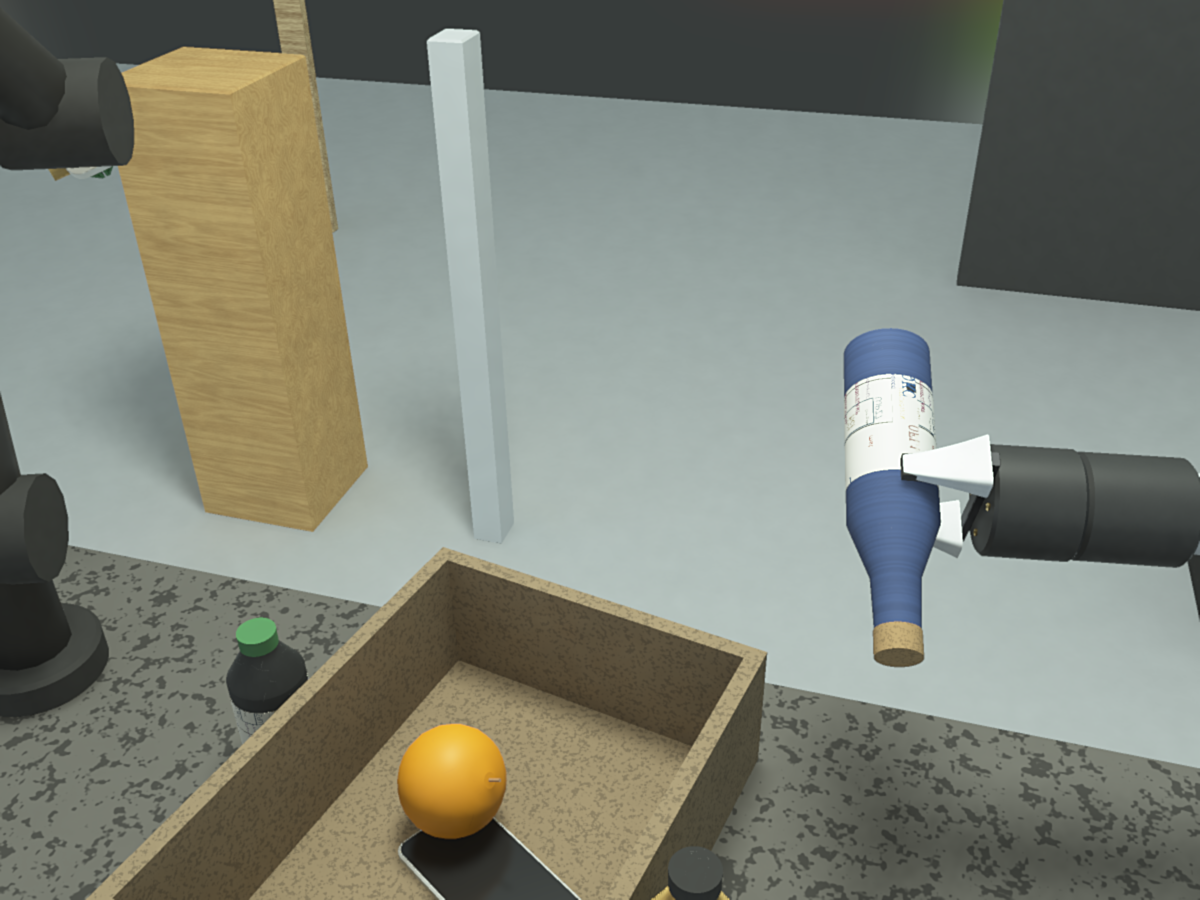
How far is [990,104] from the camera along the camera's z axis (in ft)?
10.455

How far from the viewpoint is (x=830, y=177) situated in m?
4.317

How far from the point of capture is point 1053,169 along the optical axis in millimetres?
3229

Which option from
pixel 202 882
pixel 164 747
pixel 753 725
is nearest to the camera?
pixel 202 882

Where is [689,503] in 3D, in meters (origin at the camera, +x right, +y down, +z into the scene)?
(0.201, 0.120, 2.557)

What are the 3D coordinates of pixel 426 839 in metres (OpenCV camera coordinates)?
(-0.132, 0.297, 0.867)

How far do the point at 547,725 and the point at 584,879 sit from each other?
0.157 meters

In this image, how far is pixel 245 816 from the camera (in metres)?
0.807

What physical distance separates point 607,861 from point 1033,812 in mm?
338

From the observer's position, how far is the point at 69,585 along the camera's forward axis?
1.146 m

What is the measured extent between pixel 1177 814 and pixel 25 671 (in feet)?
3.163

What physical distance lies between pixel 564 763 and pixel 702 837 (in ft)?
0.497

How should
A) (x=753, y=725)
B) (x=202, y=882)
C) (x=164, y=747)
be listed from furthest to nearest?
(x=164, y=747) → (x=753, y=725) → (x=202, y=882)

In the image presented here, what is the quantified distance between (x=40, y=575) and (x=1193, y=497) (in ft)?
2.837

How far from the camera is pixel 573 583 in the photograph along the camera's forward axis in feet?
7.640

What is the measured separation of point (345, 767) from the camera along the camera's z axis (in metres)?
0.911

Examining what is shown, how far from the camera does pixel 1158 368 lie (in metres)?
3.042

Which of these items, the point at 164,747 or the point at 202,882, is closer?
the point at 202,882

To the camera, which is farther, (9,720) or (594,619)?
(9,720)

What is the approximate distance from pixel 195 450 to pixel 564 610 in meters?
1.739

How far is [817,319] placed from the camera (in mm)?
3316

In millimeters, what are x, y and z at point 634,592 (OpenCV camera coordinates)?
(70, 289, 2302)
